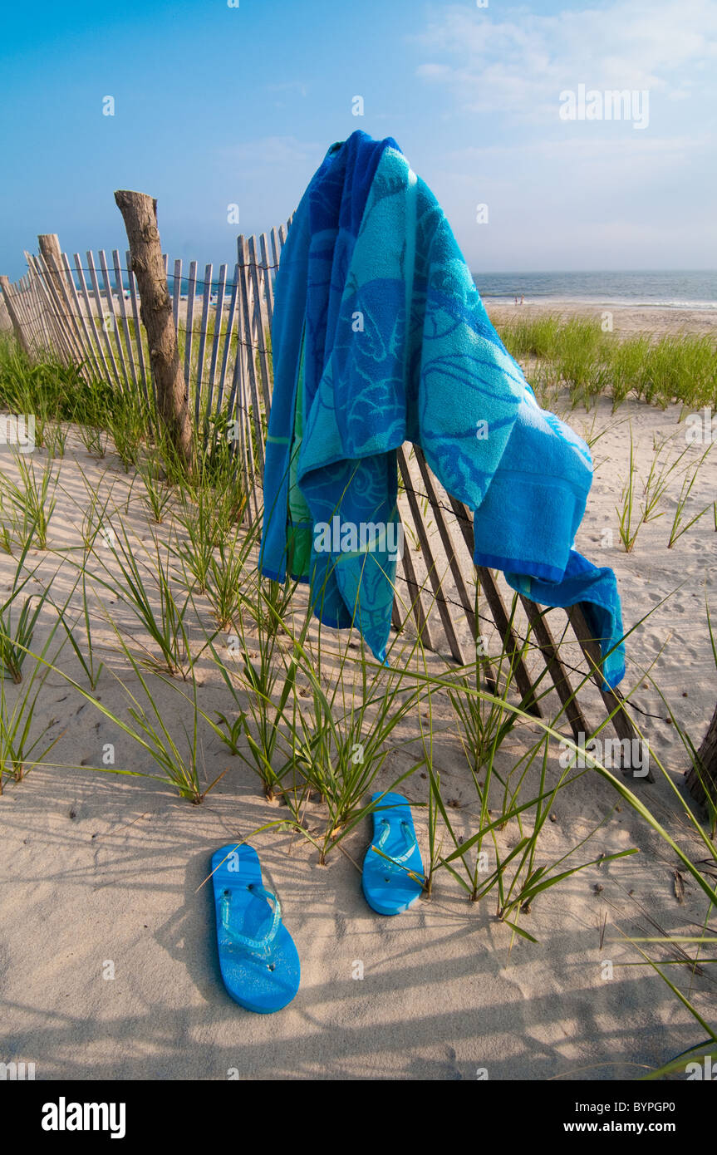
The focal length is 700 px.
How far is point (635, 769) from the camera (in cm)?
136.3
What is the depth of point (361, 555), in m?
1.234
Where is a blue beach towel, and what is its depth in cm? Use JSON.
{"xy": [403, 385], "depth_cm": 111.4}
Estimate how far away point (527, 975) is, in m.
1.072
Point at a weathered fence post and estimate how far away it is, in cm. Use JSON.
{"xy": [159, 317], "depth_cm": 231.6}
